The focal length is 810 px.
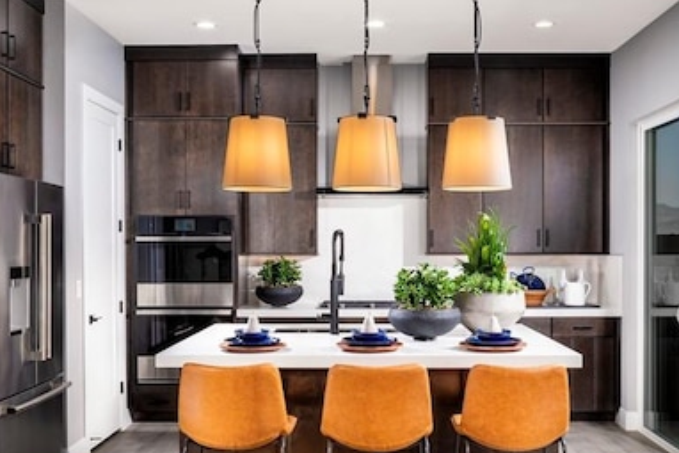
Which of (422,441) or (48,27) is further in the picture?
(48,27)

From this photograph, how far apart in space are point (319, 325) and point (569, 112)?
8.66ft

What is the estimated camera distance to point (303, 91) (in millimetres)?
6500

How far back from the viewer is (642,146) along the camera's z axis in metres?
5.82

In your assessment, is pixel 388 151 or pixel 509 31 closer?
pixel 388 151

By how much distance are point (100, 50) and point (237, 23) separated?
0.97 metres

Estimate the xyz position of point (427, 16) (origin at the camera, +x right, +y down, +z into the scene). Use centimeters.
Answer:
(58, -137, 536)

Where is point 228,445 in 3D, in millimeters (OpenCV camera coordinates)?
(-443, 874, 3223)

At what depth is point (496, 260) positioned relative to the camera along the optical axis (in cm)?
405

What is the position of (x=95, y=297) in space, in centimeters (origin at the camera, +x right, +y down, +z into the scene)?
(-165, 48, 552)

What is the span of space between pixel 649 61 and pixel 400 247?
240 centimetres

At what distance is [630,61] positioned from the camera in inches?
234

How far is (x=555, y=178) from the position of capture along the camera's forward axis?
21.2ft

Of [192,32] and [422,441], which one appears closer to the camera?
[422,441]

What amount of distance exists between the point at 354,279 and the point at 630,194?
89.6 inches

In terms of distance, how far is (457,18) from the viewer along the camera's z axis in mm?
5399

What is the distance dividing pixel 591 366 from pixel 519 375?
324cm

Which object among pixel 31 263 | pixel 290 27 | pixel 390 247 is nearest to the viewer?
pixel 31 263

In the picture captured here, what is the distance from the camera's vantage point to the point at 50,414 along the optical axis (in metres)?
4.59

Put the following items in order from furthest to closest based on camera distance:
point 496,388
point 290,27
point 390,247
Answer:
point 390,247 > point 290,27 > point 496,388

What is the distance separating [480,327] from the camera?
3937 millimetres

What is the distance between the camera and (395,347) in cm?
361

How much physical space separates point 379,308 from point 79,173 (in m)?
2.46
